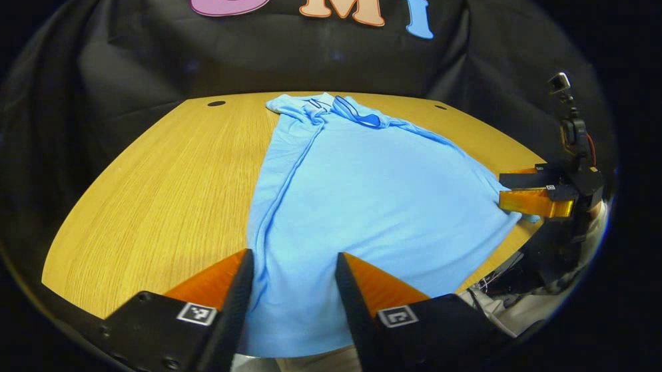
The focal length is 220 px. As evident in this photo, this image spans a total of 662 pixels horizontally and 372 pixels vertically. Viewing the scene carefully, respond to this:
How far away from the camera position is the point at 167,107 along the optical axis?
0.52 metres

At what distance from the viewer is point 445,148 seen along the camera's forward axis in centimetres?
33.9

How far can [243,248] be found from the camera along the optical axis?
15.4 centimetres

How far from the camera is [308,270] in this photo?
0.15m

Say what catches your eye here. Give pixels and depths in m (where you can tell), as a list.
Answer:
- wooden bench [172, 189]: 0.196 m
- light blue polo shirt [365, 195]: 0.226 m
- stalk [565, 109]

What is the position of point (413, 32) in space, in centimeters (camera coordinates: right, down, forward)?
(36.8, -68.1, 59.3)

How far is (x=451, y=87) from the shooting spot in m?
0.80

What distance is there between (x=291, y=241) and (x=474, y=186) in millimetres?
253

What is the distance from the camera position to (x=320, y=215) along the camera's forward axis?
196 mm

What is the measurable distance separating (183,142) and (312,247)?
0.31 m

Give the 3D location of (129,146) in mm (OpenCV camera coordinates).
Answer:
(-383, -81, 266)

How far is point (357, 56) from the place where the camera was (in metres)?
0.63

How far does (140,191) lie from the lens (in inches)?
7.15

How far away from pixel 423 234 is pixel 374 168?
12.3 centimetres

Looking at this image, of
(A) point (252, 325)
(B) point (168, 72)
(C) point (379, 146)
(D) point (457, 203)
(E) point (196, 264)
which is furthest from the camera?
(B) point (168, 72)

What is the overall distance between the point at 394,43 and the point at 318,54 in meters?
0.32

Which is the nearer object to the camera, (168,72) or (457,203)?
(457,203)

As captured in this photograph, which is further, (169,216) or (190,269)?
(169,216)
